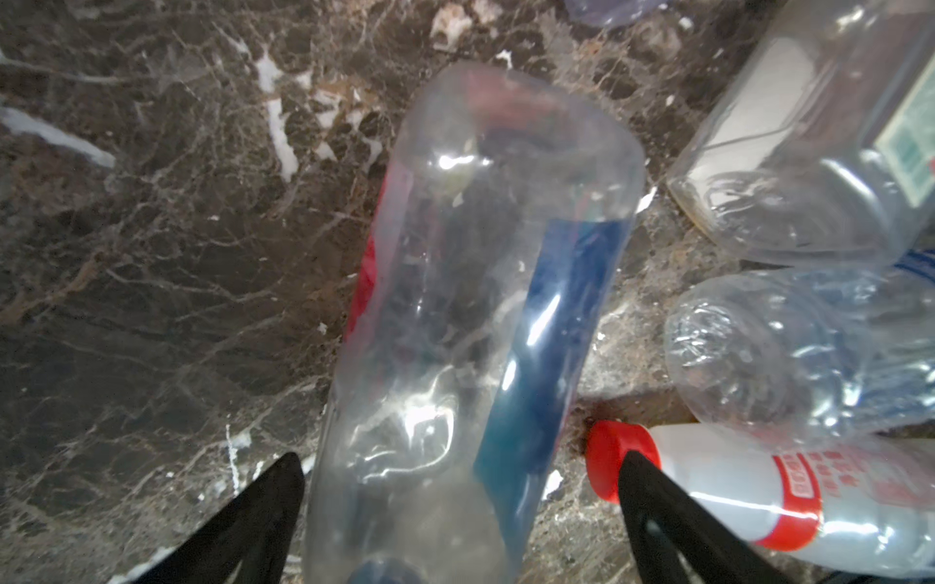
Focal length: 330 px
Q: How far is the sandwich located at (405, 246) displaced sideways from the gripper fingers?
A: No sandwich in view, so I can't say.
Q: Across and up/down, how far is the red-capped bottle located at (758, 496) from where the TCP is pointing?
A: 11.7cm right and 3.9cm down to line up with the red-capped bottle located at (758, 496).
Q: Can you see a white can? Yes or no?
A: no
